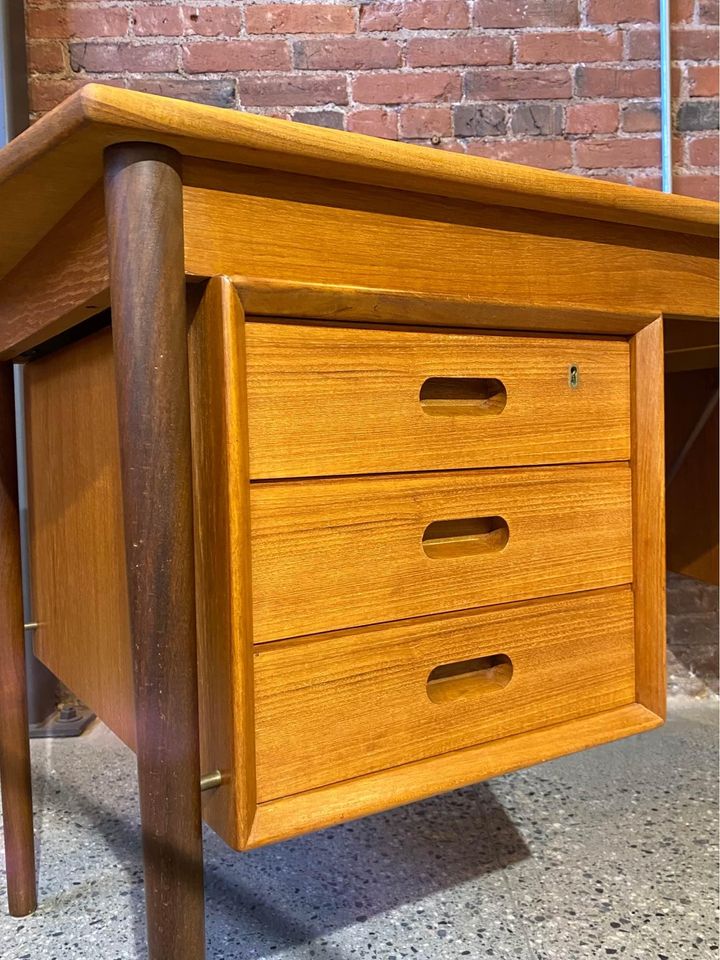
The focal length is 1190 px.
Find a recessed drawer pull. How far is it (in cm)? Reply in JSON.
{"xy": [469, 678], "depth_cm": 120.6}
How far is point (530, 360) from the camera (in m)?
1.197
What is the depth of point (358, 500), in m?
1.096
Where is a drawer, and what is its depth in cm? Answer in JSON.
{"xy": [428, 400], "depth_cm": 117.7}
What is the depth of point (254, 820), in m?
1.048
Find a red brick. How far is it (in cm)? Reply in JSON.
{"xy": [291, 90], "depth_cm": 199.7}
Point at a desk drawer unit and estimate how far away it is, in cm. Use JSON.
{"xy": [376, 554], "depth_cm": 110.7}
